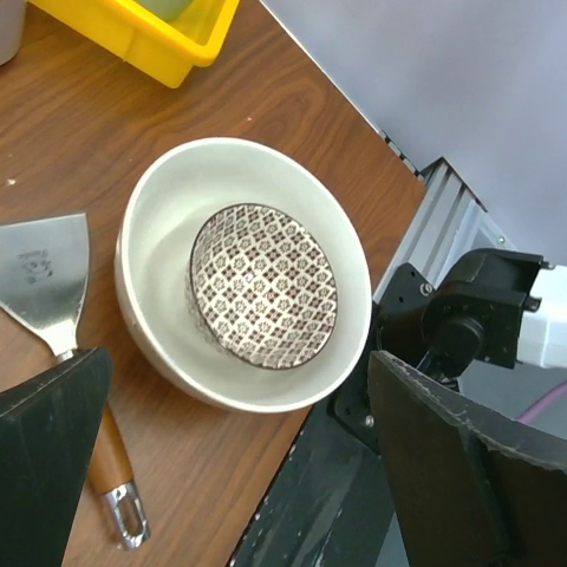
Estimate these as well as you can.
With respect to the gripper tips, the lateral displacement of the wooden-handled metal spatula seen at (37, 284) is 5.5 inches left.
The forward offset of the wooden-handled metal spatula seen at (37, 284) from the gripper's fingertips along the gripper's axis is 4.9 inches.
